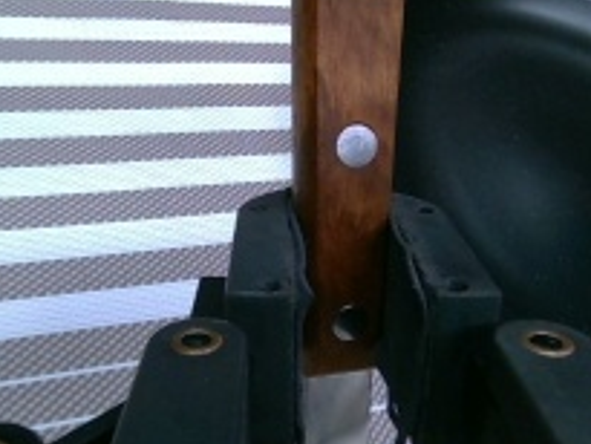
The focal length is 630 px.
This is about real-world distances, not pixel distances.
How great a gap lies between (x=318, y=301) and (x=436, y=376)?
2.3 cm

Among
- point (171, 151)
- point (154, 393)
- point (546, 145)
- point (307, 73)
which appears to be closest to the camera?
point (154, 393)

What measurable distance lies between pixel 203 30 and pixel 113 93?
0.168 ft

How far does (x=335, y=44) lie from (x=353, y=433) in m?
0.059

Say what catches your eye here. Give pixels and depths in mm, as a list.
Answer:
- brown wooden handle (353, 44): 86 mm
- striped placemat (79, 113): 211 mm

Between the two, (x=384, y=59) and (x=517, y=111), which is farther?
(x=517, y=111)

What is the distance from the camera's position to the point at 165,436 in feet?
0.188

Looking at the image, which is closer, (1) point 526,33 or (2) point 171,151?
(2) point 171,151

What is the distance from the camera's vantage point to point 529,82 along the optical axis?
0.274m

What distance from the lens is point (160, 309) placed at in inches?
7.19

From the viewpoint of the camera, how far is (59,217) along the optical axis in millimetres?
189

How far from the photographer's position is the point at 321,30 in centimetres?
8.5

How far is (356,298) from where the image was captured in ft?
0.318

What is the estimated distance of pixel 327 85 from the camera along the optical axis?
0.286 feet

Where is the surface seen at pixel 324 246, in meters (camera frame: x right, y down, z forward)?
(0.004, 0.004, 0.094)

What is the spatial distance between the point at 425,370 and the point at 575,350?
0.018 m

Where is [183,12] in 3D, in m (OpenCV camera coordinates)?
(-0.046, -0.085, 0.252)

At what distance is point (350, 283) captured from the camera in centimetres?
9.6
